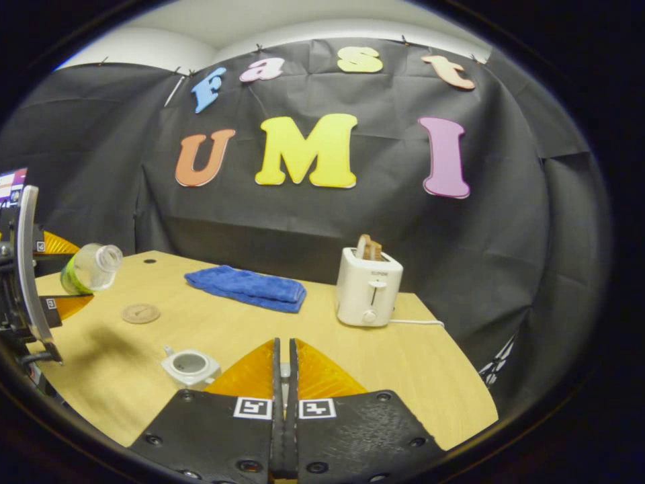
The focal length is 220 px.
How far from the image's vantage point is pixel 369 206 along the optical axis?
0.617m

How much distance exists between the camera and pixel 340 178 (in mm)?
635

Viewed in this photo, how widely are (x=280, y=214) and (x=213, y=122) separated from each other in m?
0.623

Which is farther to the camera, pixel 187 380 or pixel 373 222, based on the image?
pixel 373 222

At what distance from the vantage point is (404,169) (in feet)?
1.863

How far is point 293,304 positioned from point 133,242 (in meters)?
0.997

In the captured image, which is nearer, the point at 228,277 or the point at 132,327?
the point at 132,327

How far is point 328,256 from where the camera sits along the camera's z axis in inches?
26.38

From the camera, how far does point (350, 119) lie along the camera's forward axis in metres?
0.601

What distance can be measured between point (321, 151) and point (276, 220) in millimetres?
303

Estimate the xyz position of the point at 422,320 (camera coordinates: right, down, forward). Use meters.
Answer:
(0.267, 0.223, 0.474)

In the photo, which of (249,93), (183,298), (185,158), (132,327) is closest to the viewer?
(132,327)

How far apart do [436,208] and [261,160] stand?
23.94 inches

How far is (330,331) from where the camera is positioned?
16.29 inches

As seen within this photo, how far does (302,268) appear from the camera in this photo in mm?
697

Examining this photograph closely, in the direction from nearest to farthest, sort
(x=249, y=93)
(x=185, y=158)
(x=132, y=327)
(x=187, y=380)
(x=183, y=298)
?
(x=187, y=380), (x=132, y=327), (x=183, y=298), (x=249, y=93), (x=185, y=158)

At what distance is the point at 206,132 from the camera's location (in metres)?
0.739

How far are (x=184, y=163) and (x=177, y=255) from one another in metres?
0.490

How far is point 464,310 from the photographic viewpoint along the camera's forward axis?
21.88 inches

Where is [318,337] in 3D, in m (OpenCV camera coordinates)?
(-0.002, 0.214, 0.386)

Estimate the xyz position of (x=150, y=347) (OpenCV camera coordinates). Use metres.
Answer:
(-0.275, 0.201, 0.220)

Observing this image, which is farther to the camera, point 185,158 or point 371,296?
point 185,158

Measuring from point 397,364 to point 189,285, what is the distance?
0.579m
